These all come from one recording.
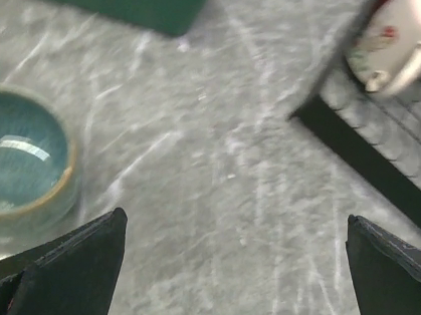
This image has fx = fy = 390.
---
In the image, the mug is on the right.
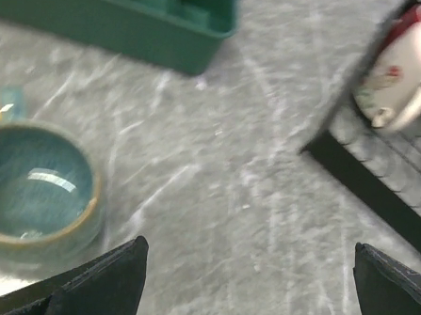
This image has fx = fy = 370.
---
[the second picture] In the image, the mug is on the right.
